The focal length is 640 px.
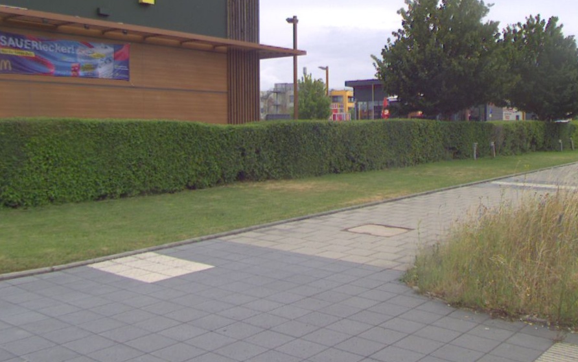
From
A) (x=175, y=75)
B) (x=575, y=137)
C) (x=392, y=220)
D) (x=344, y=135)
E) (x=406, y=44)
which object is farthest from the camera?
(x=575, y=137)

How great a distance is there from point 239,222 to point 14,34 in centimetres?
1043

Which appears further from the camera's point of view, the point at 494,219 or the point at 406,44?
the point at 406,44

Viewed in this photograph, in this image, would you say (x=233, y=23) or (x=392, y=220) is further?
(x=233, y=23)

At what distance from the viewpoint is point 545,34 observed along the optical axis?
3019 centimetres

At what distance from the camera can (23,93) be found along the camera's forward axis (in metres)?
16.8

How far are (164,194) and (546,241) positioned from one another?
7.54 meters

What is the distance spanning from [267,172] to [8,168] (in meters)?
6.11

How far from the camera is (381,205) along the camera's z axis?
1131 cm

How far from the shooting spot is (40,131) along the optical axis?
425 inches

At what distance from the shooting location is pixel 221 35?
2197cm

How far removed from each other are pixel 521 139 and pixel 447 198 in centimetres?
1769

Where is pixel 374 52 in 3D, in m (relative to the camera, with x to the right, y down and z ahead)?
(3.43, -4.94, 25.54)

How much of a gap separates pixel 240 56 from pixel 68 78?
6770 mm

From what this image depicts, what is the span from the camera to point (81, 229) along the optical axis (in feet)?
28.7

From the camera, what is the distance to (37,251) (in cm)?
722

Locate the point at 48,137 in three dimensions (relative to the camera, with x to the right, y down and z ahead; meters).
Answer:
(-4.03, -0.70, 10.91)

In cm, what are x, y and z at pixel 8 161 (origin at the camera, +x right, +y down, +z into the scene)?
(-453, -31, 1051)

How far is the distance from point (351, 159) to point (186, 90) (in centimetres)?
647

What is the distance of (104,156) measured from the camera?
38.4 feet

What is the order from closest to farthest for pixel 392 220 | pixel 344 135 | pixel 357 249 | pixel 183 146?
pixel 357 249 < pixel 392 220 < pixel 183 146 < pixel 344 135

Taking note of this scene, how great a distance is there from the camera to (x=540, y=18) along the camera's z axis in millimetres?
31135

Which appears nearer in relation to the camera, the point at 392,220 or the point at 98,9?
the point at 392,220
